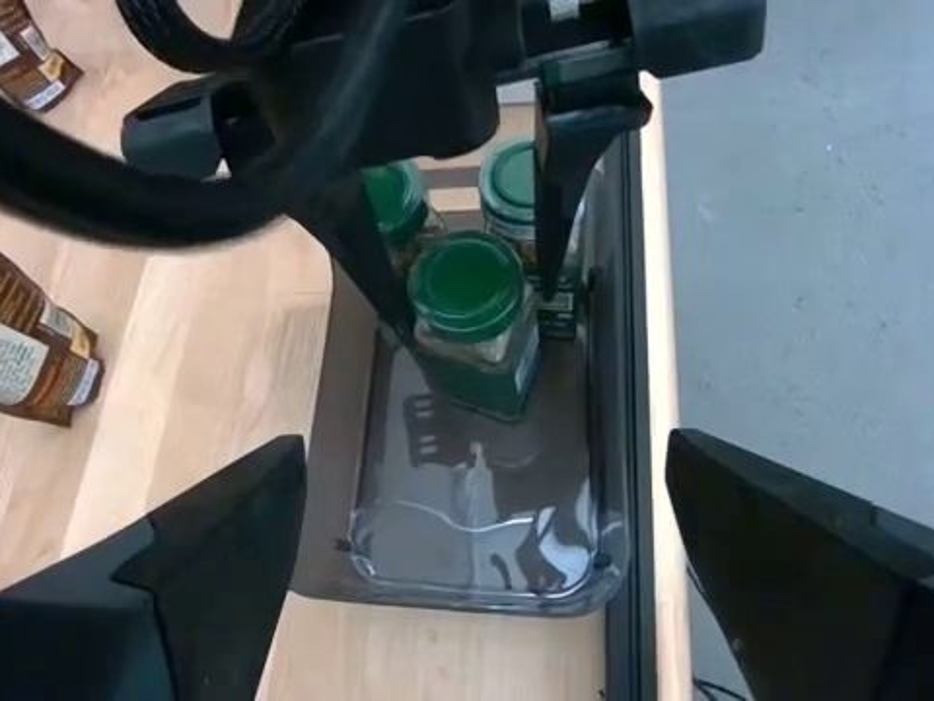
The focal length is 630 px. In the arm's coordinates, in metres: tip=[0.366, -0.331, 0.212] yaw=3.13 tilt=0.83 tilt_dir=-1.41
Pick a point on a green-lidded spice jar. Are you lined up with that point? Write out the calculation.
Green-lidded spice jar: at (477, 332)
Going straight down, the gripper lands at: (524, 590)
Error right in the image: about -0.009 m
Error up in the image: about 0.080 m
Image right, in the arm's axes = (cos(yaw), sin(yaw)) = (cos(3.13), sin(3.13)) = (-1.000, 0.012)
Image up, in the arm's axes = (-sin(yaw), cos(yaw)) = (-0.012, -1.000)
Move = error right * image right + error up * image up = -0.009 * (-1.000, 0.012) + 0.080 * (-0.012, -1.000) = (0.008, -0.080) m
New position = tip + move = (0.366, -0.331) + (0.008, -0.080) = (0.374, -0.411) m
Length of the move = sqrt(0.008^2 + (-0.080)^2) = 0.080 m
Lined up (within 0.02 m)? 0.080 >= 0.02, so no
